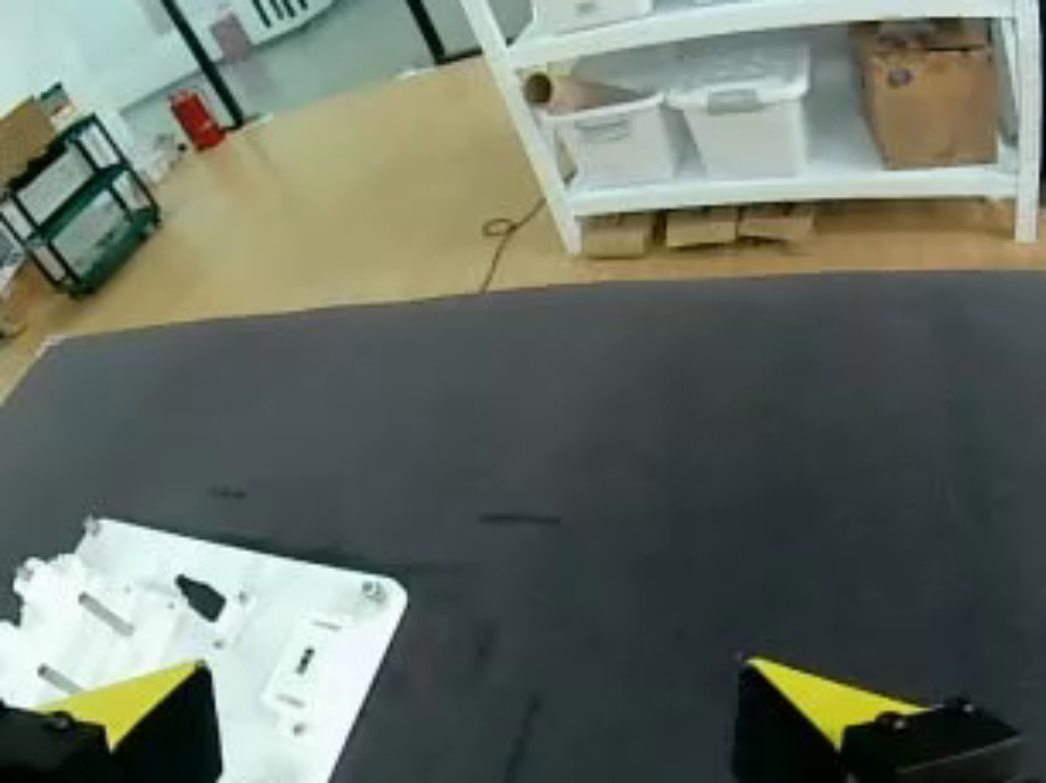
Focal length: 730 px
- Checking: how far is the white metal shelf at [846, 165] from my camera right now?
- 1318 millimetres
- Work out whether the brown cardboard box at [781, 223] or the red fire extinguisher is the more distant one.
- The red fire extinguisher
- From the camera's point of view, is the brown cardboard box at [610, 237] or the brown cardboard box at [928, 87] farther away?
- The brown cardboard box at [610, 237]
